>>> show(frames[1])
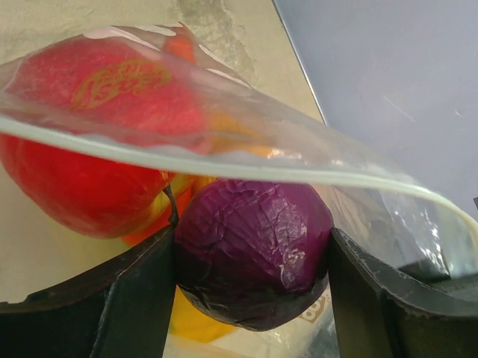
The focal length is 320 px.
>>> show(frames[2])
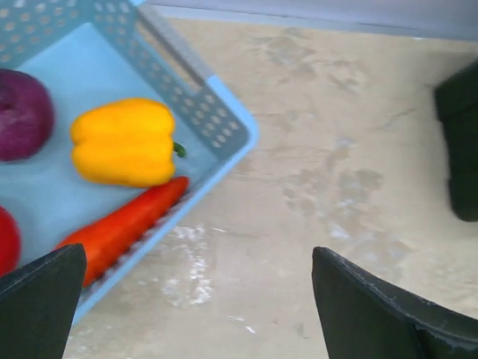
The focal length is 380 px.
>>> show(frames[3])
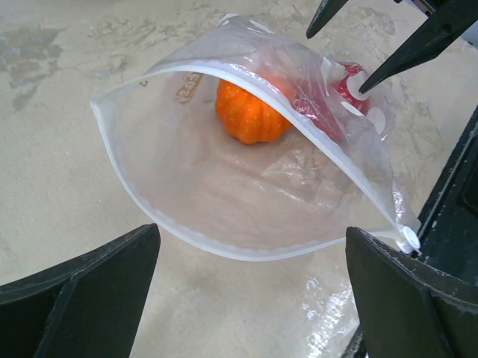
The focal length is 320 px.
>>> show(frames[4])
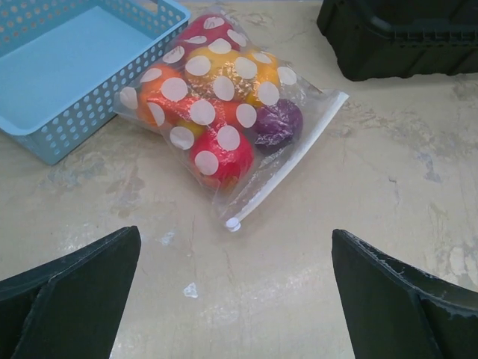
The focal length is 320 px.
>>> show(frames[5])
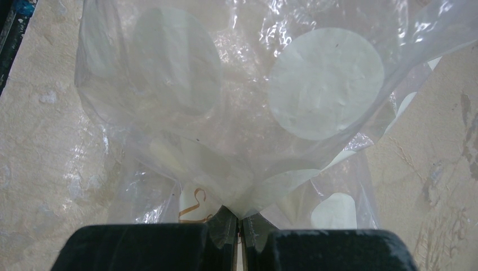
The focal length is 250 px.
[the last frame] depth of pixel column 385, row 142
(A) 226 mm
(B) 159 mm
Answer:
(A)
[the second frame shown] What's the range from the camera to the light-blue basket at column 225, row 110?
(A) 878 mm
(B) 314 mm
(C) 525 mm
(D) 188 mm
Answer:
(B)
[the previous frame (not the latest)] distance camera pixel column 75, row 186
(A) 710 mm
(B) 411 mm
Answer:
(B)
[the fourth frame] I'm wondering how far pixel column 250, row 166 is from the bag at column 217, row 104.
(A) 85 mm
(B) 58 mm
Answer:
(A)
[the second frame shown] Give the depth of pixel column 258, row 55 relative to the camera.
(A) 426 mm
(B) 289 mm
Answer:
(A)
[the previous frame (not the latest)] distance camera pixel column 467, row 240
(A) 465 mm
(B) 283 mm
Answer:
(A)
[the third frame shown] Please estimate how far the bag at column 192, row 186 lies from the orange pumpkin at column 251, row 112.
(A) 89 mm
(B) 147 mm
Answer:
(A)
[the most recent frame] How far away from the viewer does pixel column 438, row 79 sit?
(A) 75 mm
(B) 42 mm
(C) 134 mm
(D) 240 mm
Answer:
(D)
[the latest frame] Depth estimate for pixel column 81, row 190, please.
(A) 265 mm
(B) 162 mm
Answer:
(B)
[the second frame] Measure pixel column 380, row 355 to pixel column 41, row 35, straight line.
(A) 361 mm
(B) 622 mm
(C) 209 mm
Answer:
(A)
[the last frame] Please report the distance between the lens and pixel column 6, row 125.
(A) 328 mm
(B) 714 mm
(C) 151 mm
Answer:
(C)
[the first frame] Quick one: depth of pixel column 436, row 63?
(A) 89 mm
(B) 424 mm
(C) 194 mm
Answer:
(B)
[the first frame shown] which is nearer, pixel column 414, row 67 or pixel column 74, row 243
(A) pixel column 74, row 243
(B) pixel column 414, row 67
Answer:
(A)
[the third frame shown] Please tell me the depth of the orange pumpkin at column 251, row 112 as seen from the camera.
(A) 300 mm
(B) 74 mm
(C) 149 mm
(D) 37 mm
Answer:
(A)
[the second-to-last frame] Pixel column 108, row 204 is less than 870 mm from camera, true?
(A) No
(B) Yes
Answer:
(B)
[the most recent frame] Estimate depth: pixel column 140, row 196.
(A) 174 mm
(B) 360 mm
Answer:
(A)
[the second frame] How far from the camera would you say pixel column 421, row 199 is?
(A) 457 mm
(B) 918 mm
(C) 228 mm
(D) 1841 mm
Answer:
(A)
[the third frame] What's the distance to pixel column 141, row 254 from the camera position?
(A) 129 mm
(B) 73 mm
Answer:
(A)
